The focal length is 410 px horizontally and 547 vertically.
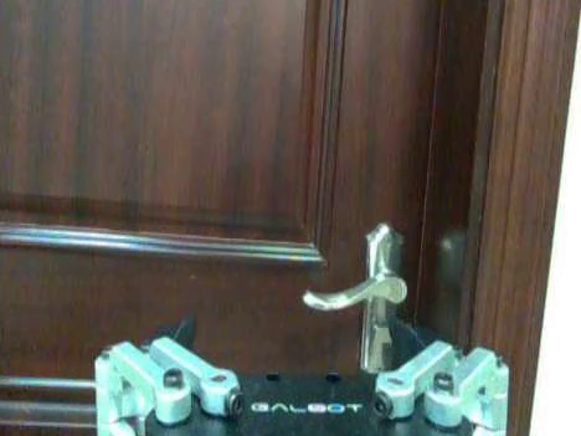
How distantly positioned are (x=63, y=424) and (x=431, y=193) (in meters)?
0.49

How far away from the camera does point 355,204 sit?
1.620 ft

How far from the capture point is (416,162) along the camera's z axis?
49.3 cm

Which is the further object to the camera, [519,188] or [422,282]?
[422,282]

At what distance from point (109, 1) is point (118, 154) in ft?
0.42

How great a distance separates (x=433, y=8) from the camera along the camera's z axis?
472 millimetres

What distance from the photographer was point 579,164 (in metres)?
0.41

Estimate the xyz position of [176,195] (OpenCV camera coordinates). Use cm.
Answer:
(-13.5, -2.0, 47.2)

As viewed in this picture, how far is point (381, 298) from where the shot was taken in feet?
1.61

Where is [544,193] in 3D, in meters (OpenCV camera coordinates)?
(0.239, -0.018, 0.387)

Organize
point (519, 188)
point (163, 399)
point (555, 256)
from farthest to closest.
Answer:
point (555, 256) → point (519, 188) → point (163, 399)

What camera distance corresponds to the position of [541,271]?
1.292ft

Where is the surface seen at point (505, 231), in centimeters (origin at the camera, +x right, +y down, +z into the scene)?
(20.7, 0.9, 39.6)

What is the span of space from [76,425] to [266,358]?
0.24 metres

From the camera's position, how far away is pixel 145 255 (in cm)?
47.5

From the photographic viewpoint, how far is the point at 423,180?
0.50m

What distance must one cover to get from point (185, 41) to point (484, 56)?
31.8 cm

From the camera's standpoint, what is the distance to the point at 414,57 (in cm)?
47.8

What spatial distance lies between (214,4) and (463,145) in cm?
29.7

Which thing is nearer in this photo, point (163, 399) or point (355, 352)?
point (163, 399)

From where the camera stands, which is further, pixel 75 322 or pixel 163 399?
pixel 75 322

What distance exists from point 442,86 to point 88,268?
1.455 feet

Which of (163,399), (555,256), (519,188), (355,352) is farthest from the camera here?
(355,352)
